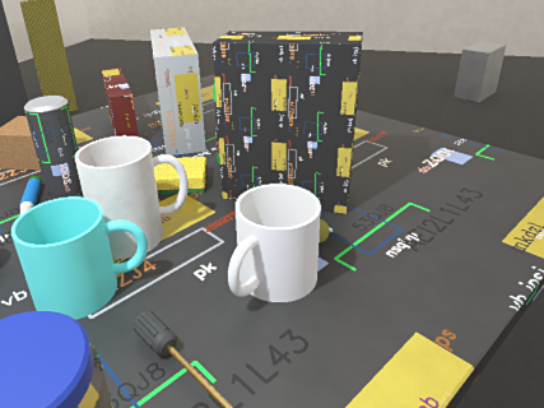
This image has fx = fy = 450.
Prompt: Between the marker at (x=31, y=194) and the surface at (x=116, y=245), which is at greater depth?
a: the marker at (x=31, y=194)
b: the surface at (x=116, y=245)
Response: a: the marker at (x=31, y=194)

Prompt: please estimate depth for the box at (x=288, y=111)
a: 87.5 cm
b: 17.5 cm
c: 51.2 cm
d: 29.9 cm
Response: c: 51.2 cm

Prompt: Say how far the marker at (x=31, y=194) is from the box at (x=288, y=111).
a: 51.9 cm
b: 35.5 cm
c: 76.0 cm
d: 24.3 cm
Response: b: 35.5 cm

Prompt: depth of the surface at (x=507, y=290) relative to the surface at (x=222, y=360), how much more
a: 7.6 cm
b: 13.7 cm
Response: a: 7.6 cm

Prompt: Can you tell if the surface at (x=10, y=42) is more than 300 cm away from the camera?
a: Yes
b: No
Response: b: No

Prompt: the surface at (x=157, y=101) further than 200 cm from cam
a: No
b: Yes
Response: a: No

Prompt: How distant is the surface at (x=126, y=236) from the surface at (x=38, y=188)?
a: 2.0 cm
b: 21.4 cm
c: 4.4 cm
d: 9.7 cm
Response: b: 21.4 cm

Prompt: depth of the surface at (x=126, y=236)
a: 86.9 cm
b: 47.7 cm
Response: b: 47.7 cm

